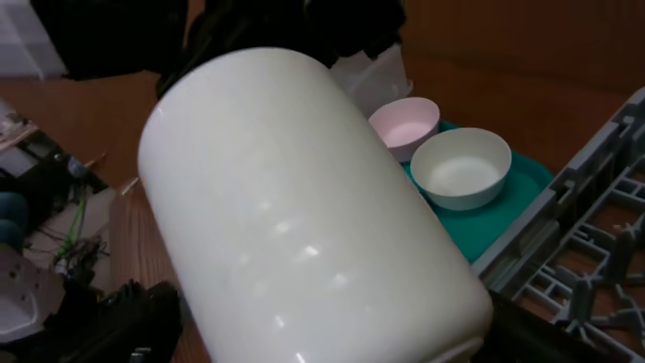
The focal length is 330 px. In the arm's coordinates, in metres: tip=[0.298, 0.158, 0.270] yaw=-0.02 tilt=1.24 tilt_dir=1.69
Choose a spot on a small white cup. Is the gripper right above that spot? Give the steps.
Small white cup: at (460, 165)
Going straight down, the gripper lands at: (318, 300)
Gap right in the image ≈ 0.093 m
Gap up in the image ≈ 0.281 m
Image right, in the arm's axes = (cos(yaw), sin(yaw)) = (cos(-0.02), sin(-0.02)) = (1.000, -0.020)
Image up, in the arm's axes = (-sin(yaw), cos(yaw)) = (0.020, 1.000)
Move = gap right × image right + gap up × image up = 0.093 × (1.000, -0.020) + 0.281 × (0.020, 1.000) = (0.099, 0.279) m
Goal = tip + move = (0.298, 0.158) + (0.099, 0.279) = (0.397, 0.437) m
Length of the move = √(0.099² + 0.279²) = 0.296 m
Lined up (within 0.02 m)? 0.296 ≥ 0.02, so no
